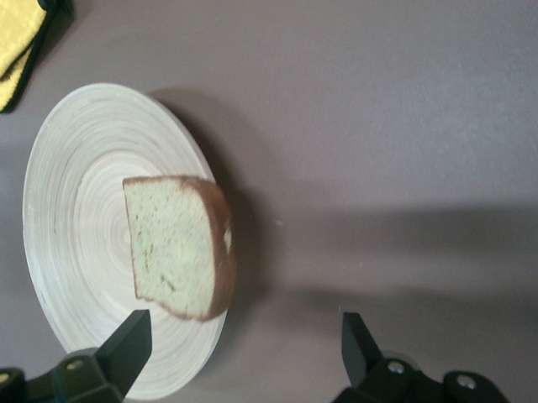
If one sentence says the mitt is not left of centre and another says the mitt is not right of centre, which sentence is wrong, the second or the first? the first
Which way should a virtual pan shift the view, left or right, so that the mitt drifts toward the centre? left
